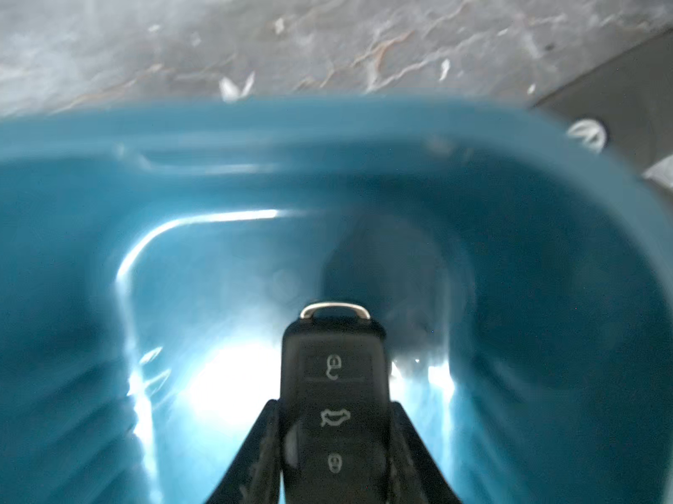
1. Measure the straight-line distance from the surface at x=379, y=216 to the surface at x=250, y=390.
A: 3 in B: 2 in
A: 3 in
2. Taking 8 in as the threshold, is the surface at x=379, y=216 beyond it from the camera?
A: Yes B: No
B: No
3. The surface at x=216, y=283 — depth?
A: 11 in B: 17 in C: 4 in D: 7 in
C: 4 in
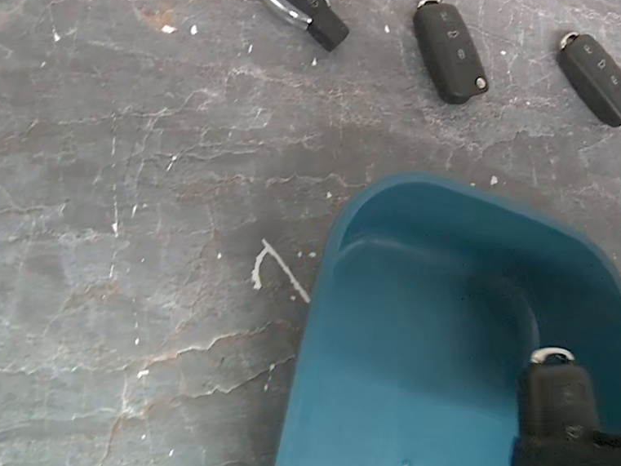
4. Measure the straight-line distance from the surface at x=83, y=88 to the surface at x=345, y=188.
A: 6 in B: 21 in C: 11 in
A: 6 in
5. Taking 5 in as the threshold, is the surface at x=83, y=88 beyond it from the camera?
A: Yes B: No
A: Yes
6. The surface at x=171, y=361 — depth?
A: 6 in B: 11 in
B: 11 in
